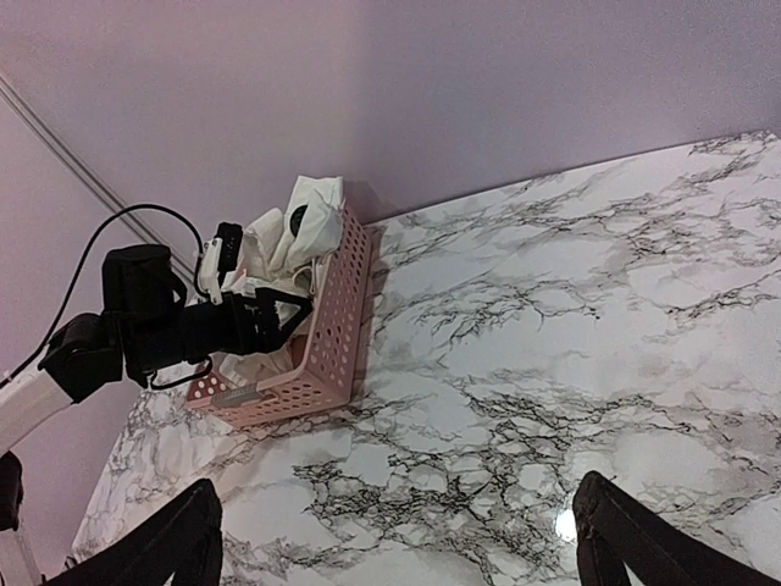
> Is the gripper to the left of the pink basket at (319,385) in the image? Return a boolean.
False
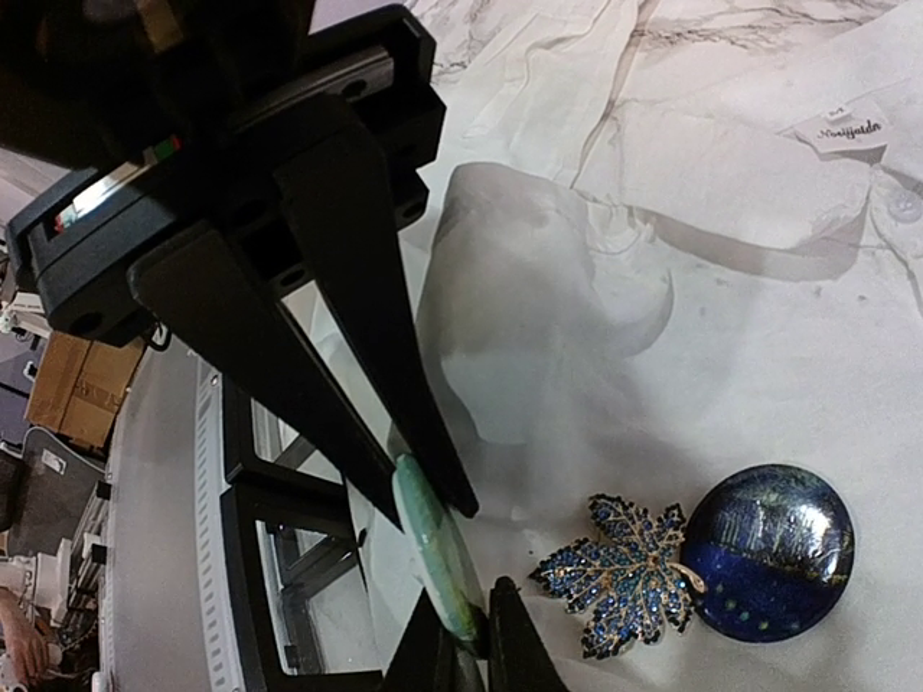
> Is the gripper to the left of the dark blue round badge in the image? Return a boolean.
True
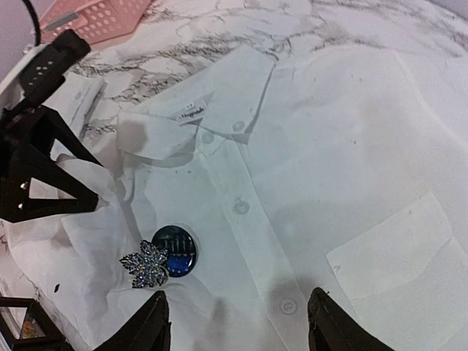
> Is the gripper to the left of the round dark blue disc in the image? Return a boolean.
False
